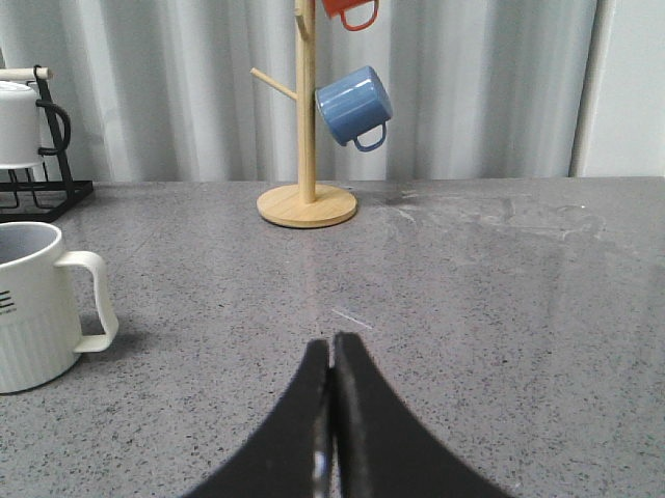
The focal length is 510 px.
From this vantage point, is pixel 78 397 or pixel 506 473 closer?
pixel 506 473

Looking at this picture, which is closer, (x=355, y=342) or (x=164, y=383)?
(x=355, y=342)

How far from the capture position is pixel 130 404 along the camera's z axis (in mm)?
336

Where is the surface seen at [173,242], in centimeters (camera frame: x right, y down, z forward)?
(-17.4, 0.6, 57.0)

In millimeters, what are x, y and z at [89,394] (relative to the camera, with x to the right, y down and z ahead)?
(-160, 106, 345)

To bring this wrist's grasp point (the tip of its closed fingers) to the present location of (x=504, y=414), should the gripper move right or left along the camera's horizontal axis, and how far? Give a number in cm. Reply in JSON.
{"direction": "right", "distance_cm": 10.6}

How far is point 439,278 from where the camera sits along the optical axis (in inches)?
18.98

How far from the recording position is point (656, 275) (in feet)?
1.573

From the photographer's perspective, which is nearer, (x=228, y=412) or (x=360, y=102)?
(x=228, y=412)

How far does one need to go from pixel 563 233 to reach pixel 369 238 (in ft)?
0.701

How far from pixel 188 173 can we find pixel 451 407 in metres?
0.590

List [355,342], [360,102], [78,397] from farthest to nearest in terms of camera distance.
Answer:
1. [360,102]
2. [78,397]
3. [355,342]

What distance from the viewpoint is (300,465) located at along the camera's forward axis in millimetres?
67

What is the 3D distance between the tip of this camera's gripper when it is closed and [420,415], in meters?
0.226

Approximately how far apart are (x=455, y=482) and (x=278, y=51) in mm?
703

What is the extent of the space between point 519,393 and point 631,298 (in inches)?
7.00

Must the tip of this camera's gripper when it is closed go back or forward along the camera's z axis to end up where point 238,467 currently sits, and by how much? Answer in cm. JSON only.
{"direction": "back", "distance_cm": 4.9}

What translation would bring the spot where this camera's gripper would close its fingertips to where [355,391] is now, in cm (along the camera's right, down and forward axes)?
(0.2, -0.5, -2.9)

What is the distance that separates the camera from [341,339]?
111 millimetres

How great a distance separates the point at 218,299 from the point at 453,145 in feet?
1.529

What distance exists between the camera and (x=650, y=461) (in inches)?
11.26

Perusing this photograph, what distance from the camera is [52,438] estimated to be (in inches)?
12.22

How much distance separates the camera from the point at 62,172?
2.170 feet

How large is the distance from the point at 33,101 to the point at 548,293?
0.573 metres

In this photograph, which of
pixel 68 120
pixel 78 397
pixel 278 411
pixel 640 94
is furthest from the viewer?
pixel 640 94

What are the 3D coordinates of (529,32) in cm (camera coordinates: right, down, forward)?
(27.2, -27.8, 70.1)

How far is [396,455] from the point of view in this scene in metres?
0.069
